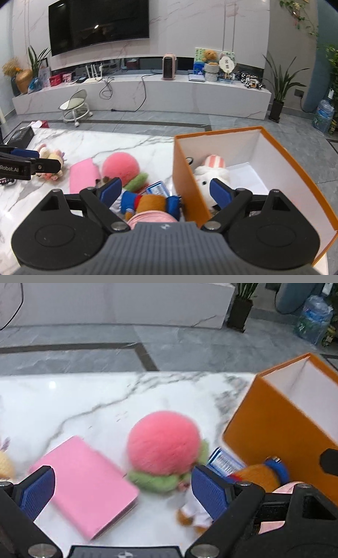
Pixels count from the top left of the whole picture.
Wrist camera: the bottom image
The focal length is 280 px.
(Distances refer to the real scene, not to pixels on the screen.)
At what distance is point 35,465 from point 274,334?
2.097 m

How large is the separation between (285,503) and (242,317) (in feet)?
6.113

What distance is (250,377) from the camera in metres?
0.554

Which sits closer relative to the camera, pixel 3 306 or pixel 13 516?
pixel 13 516

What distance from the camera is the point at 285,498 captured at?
96mm

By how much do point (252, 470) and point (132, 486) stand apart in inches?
5.23

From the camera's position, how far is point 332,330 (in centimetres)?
209.8

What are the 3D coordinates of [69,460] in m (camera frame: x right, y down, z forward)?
(-0.104, 0.044, 0.279)

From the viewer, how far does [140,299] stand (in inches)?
54.05

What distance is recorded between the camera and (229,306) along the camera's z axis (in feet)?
5.752

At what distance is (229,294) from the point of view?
61.15 inches

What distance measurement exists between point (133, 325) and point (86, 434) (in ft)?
4.084

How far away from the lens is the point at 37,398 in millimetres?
359

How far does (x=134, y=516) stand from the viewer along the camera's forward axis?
0.281m

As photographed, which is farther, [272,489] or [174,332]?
[174,332]

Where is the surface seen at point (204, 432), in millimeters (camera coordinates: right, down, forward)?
(51, 18, 402)

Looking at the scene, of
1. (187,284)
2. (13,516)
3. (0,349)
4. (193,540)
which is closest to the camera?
(13,516)
